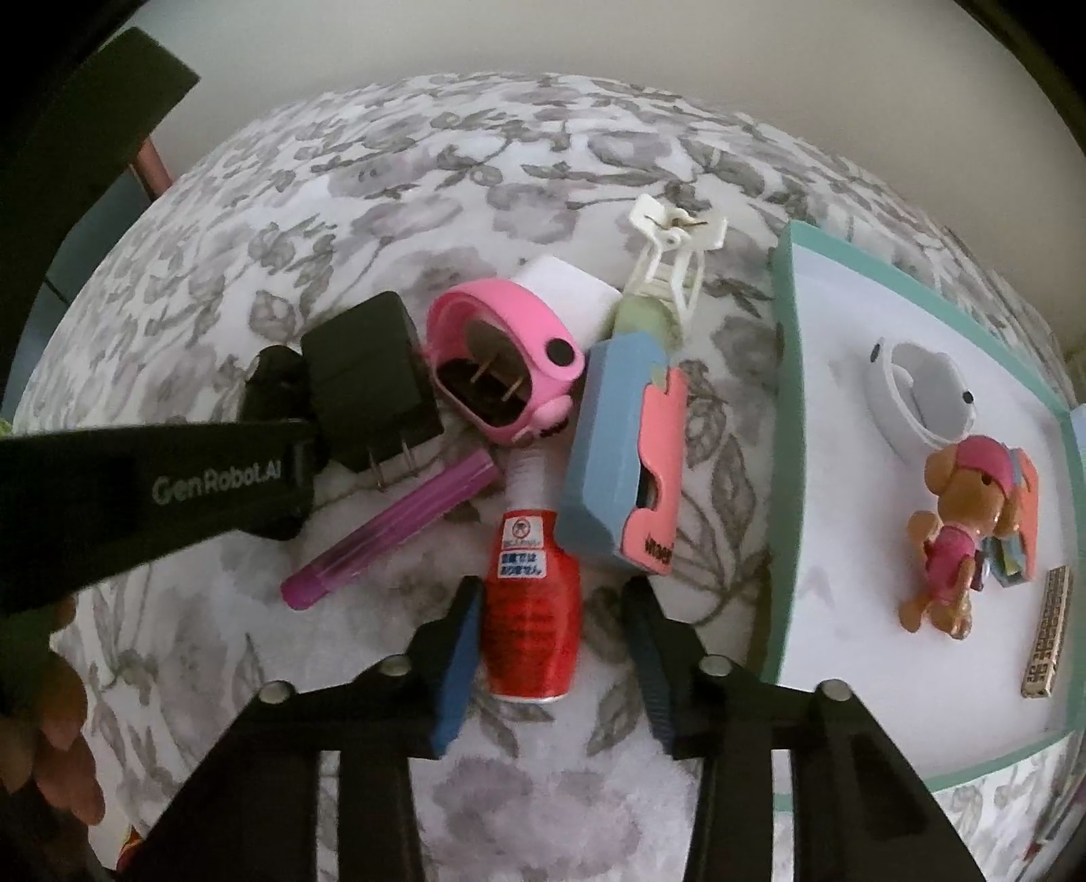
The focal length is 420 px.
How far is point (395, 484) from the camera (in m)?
0.141
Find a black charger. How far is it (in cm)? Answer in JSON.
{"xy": [370, 380], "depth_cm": 12.4}
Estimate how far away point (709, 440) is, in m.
0.144
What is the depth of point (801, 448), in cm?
10.8
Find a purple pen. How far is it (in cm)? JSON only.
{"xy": [401, 530], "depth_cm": 12.4}
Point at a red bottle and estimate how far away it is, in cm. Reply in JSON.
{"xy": [533, 611], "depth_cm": 10.4}
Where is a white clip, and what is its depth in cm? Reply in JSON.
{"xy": [672, 252], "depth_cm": 13.3}
